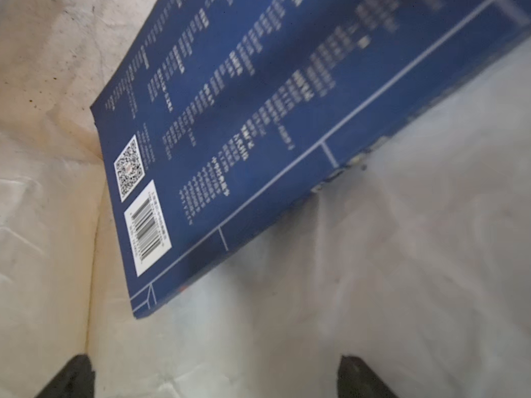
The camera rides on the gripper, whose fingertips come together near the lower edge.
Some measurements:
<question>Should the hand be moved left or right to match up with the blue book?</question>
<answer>Right</answer>
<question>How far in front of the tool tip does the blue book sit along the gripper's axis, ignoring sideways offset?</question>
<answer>5.0 cm</answer>
